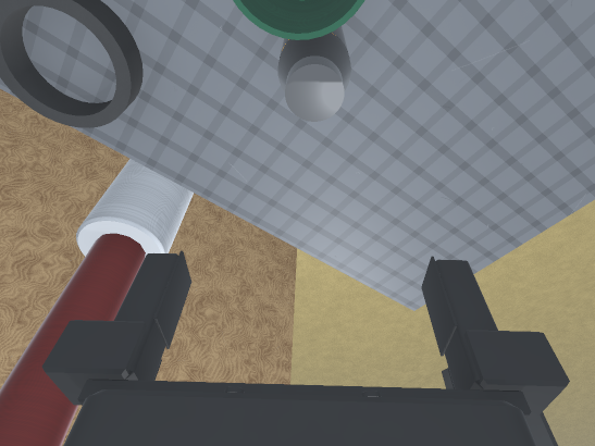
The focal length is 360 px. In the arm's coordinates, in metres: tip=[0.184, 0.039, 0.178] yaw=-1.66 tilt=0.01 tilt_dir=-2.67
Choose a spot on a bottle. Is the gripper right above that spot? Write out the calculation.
Bottle: at (314, 75)
Where the gripper would land: (310, 85)
Offset right in the image ~ 0.003 m
Offset up in the image ~ 0.044 m
Image right, in the arm's axes = (cos(yaw), sin(yaw)) = (cos(-1.66), sin(-1.66)) = (-0.089, -0.996)
Image up, in the arm's axes = (-sin(yaw), cos(yaw)) = (0.996, -0.089)
Move = offset right * image right + offset up * image up = 0.003 * (-0.089, -0.996) + 0.044 * (0.996, -0.089) = (0.044, -0.007) m
New position = tip + move = (0.184, 0.039) + (0.044, -0.007) = (0.228, 0.032) m
Distance to move = sqrt(0.044**2 + (-0.007)**2) = 0.045 m
Lined up (within 0.02 m)? 0.045 >= 0.02, so no
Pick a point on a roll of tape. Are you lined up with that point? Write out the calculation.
Roll of tape: at (29, 78)
Where the gripper would land: (310, 85)
Offset right in the image ~ -0.211 m
Offset up in the image ~ 0.005 m
Image right, in the arm's axes = (cos(yaw), sin(yaw)) = (cos(-1.66), sin(-1.66)) = (-0.089, -0.996)
Image up, in the arm's axes = (-sin(yaw), cos(yaw)) = (0.996, -0.089)
Move = offset right * image right + offset up * image up = -0.211 * (-0.089, -0.996) + 0.005 * (0.996, -0.089) = (0.024, 0.210) m
New position = tip + move = (0.184, 0.039) + (0.024, 0.210) = (0.208, 0.249) m
Distance to move = sqrt(0.024**2 + 0.210**2) = 0.211 m
Lined up (within 0.02 m)? 0.211 >= 0.02, so no
